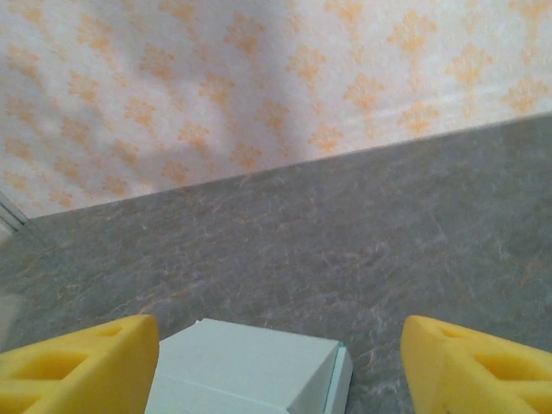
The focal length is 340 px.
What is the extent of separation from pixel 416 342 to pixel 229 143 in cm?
52.6

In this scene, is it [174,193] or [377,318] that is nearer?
[377,318]

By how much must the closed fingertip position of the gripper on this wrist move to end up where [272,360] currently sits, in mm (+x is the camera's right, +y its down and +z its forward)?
(-5, 81, 157)

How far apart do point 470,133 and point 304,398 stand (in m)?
0.459

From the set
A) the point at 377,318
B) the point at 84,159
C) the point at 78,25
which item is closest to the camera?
the point at 377,318

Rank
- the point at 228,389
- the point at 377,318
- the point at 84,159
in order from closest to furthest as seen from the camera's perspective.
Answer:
1. the point at 228,389
2. the point at 377,318
3. the point at 84,159

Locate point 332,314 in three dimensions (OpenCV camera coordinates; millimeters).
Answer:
(55, 114, 349)

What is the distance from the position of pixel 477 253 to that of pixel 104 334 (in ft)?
1.207

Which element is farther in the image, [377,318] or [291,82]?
[291,82]

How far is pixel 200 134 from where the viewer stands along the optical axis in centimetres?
57.4

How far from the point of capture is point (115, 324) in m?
0.084

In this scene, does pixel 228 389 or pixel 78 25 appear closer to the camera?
pixel 228 389

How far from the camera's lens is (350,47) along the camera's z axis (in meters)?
0.458

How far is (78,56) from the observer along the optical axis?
0.509m

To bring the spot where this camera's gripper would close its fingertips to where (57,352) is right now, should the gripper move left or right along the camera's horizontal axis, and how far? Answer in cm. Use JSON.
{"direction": "left", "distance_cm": 4.8}

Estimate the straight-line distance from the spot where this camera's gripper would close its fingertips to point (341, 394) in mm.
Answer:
210

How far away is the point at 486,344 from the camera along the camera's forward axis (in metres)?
0.073

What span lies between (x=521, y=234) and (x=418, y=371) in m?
0.344

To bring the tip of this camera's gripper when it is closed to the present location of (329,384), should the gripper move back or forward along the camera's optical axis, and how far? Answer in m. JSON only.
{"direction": "forward", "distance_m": 0.157}

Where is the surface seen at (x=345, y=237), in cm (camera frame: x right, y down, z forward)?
(8.3, 4.2, 42.3)

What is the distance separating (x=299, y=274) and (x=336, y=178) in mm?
183

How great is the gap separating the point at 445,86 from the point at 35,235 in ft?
2.666

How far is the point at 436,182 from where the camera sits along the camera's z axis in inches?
17.57

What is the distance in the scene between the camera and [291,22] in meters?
0.446

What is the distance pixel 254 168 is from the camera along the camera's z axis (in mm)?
606

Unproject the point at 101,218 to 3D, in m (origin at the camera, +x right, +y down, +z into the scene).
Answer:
(-0.351, 0.028, 0.661)

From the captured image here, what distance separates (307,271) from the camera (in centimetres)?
40.2
